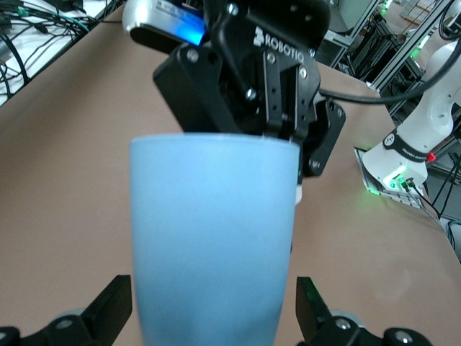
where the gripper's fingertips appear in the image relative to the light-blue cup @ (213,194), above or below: below
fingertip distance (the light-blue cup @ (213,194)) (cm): 7.1
